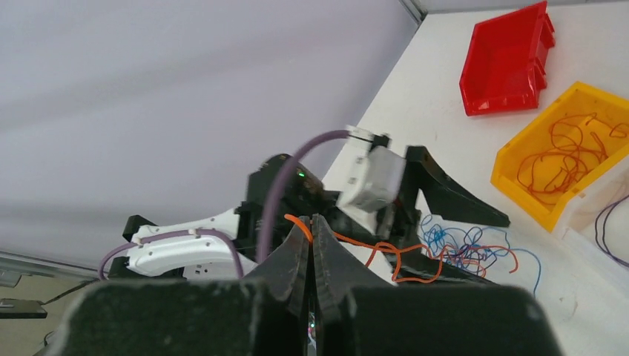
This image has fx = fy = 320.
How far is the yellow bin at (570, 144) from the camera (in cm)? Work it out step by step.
Real size ≈ 11.5 cm
Edge pixels: (536, 118), (596, 178)
Size in pixels = √((596 − 536)² + (178 − 118)²) = 85 px
Depth = focal length × real size ÷ size in pixels = 320 × 11.5 ÷ 85 = 43.3 cm
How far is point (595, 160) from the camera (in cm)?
45.1
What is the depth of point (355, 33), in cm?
86.0
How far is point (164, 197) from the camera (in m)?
0.796
